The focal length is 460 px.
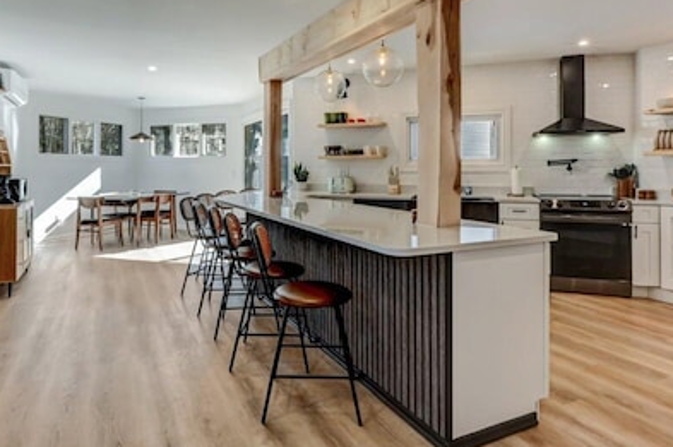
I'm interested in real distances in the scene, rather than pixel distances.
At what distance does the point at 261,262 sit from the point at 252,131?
624 centimetres

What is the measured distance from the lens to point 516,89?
5.30 m

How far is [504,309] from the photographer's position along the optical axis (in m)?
2.20

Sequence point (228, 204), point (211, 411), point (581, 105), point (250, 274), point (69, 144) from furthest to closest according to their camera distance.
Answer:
point (69, 144)
point (581, 105)
point (228, 204)
point (250, 274)
point (211, 411)

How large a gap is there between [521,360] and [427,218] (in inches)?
33.1

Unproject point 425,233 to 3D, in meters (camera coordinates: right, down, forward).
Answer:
(0.43, 0.04, 2.31)

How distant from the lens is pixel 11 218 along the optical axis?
4.14m

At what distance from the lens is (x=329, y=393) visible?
265 cm

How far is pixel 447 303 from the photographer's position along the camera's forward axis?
2.06 metres

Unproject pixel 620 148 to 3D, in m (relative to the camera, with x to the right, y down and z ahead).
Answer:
(3.05, -0.85, 5.08)

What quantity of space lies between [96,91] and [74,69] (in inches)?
80.8

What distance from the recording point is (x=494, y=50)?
4.74 m

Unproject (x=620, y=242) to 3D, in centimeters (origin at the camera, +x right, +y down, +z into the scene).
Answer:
(271, 14, 464)

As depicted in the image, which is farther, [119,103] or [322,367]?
[119,103]

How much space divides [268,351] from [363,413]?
3.18 feet

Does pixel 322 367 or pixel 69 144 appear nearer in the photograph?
pixel 322 367

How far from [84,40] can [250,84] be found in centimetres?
276

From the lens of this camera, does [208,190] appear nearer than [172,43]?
No

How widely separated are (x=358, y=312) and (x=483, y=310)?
869 millimetres

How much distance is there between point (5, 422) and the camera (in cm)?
225

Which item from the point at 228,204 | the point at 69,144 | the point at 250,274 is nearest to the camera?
the point at 250,274

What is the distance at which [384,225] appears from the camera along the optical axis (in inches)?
103

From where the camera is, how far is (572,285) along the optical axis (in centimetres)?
483
